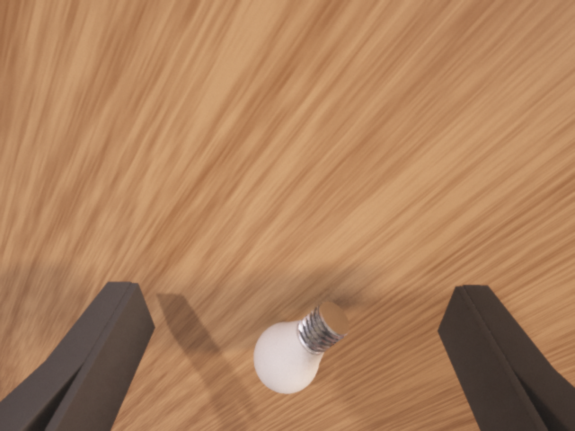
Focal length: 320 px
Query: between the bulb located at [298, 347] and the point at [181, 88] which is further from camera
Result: bulb located at [298, 347]
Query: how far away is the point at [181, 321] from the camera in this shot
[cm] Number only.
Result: 11.5
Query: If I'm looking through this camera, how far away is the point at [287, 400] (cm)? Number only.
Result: 14.7
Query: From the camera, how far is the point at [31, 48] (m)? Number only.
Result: 0.065
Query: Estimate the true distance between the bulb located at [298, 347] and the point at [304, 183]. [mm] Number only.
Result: 50
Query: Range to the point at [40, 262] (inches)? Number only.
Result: 3.9
